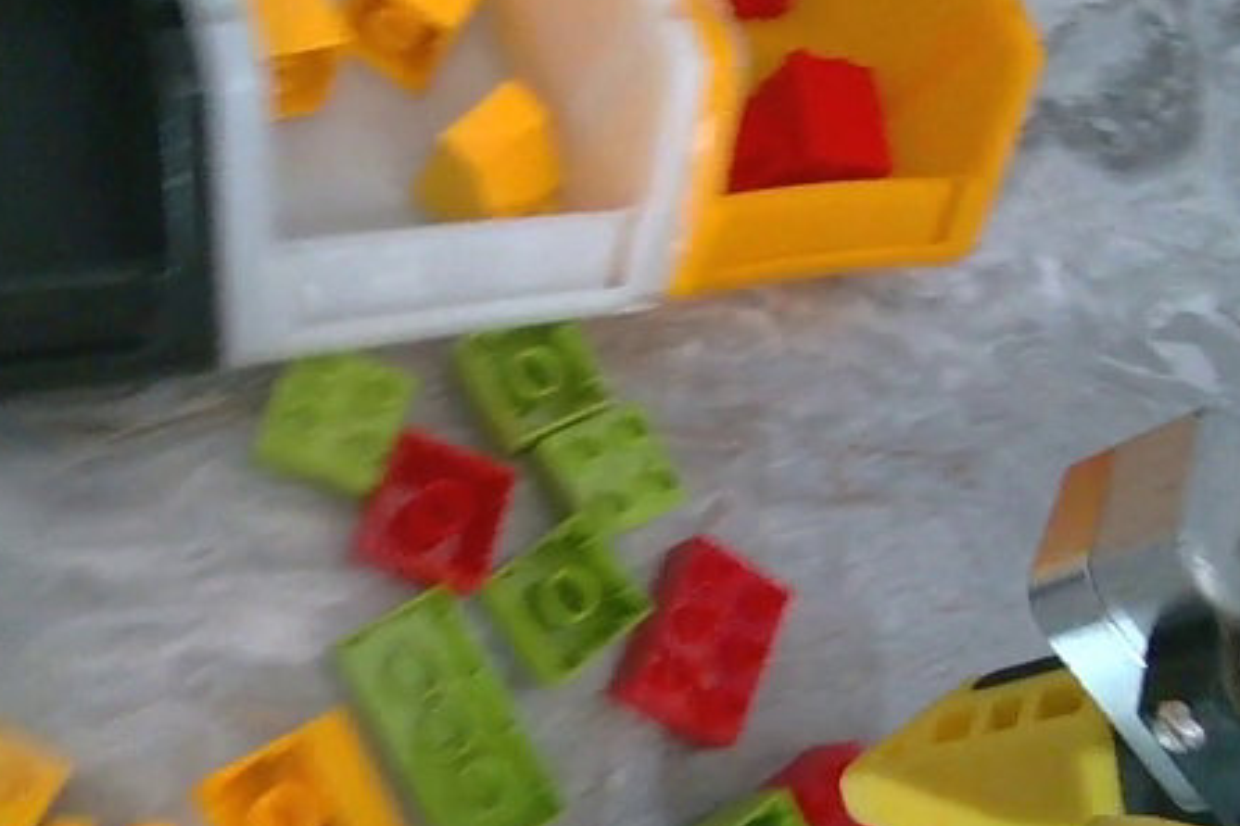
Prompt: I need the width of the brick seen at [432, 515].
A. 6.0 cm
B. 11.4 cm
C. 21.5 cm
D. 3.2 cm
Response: D

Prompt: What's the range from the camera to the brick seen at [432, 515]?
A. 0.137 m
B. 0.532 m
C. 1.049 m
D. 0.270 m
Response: D

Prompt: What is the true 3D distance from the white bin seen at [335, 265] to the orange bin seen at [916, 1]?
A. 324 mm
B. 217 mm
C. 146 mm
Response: B

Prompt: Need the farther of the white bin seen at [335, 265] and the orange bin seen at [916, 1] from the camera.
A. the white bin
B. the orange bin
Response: B

